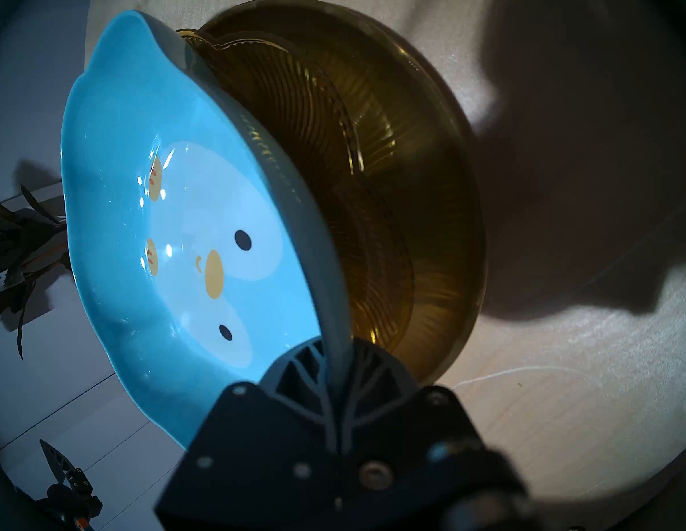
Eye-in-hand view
How much more distant than pixel x=563, y=127 is the amber ribbed plate at x=313, y=135 (m)?
0.040 m.

Of pixel x=291, y=113 and pixel x=512, y=42, which one is farther from the camera?
Pixel x=291, y=113.

Depth of pixel x=229, y=28 from the viewer (m)?
0.114 m.

What is the distance between the camera and the round gold plate at x=443, y=214 (m)?
0.103 m.

What depth does the camera see pixel x=86, y=415 at (m)?
1.362 m.

